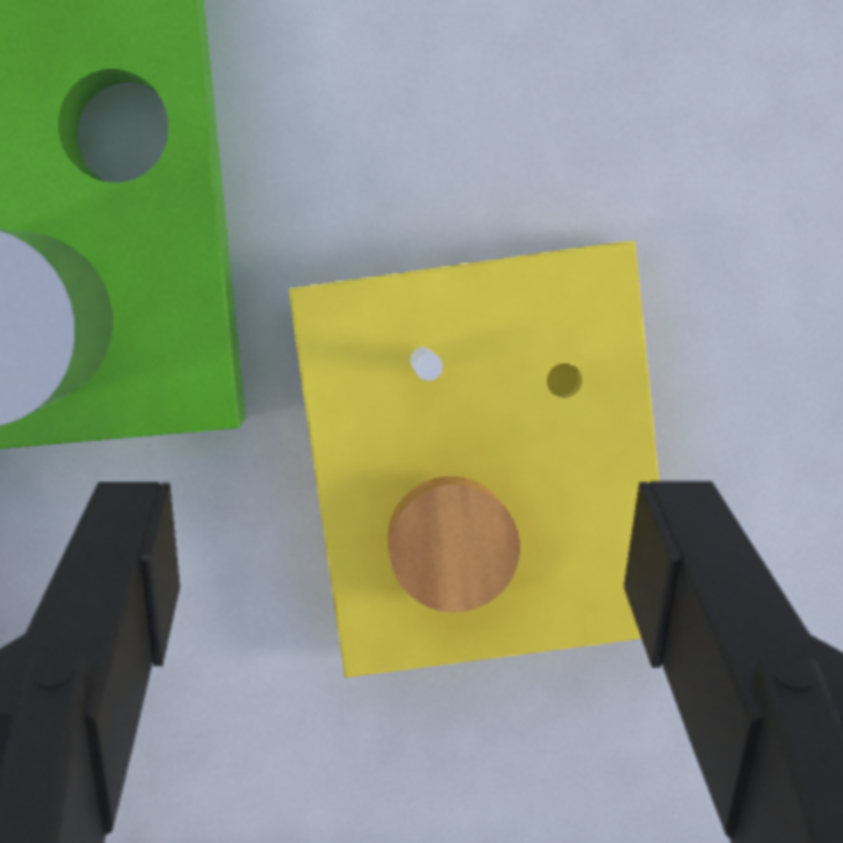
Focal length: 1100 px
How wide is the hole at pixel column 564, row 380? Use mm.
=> approximately 7 millimetres
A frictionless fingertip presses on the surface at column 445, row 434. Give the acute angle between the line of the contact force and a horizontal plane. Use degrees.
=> approximately 90 deg
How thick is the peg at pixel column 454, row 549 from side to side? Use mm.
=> approximately 24 millimetres
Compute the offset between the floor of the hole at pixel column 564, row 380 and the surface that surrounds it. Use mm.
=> approximately 4 millimetres
